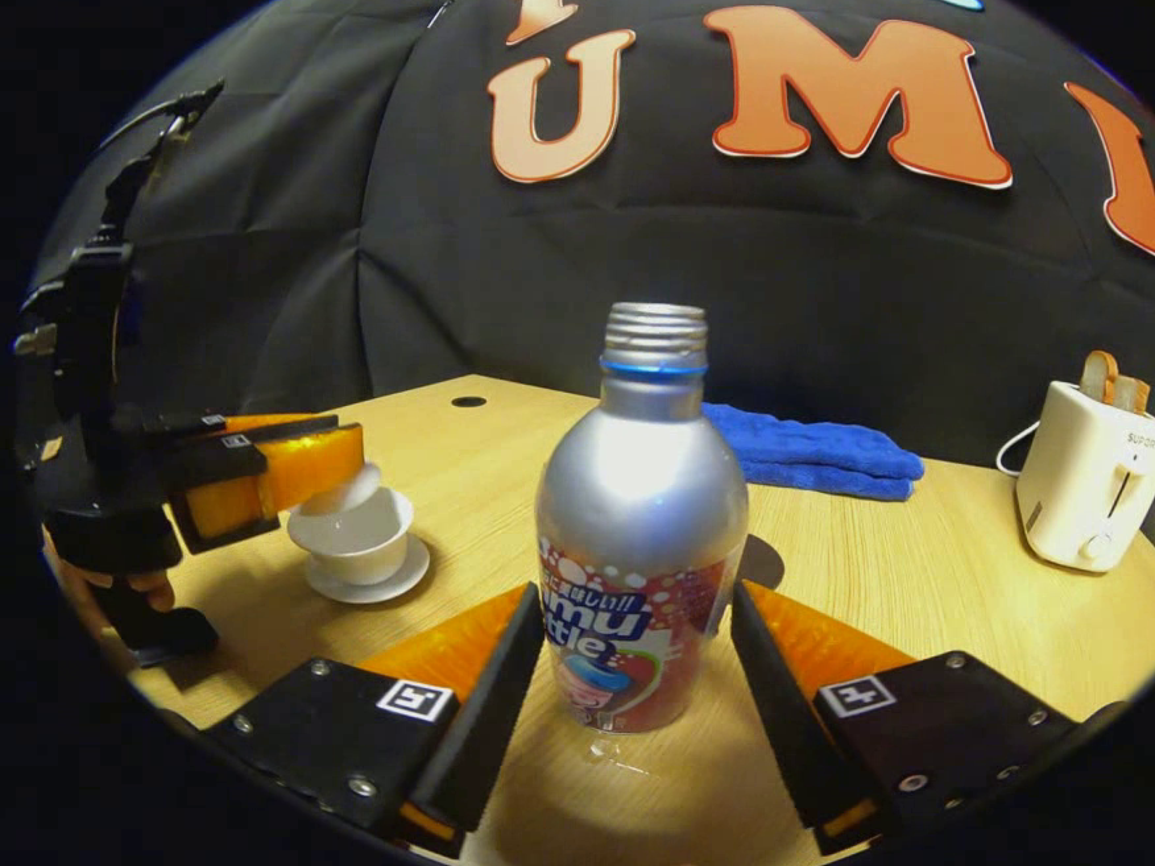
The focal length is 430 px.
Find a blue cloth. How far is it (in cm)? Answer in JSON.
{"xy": [829, 458], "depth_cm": 40.1}
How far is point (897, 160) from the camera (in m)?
0.310
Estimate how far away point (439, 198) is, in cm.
59.6
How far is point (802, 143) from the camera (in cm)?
35.4
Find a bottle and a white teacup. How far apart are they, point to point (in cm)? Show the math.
Bottle: at (642, 500), depth ≈ 9.7 cm
White teacup: at (343, 559), depth ≈ 19.0 cm
Gap across the image ≈ 18.5 cm
Depth gap = 19.0 - 9.7 = 9.3 cm
Straight-line distance = √(gap across the image² + depth gap²) = √(18.5² + 9.3²) = 20.7 cm
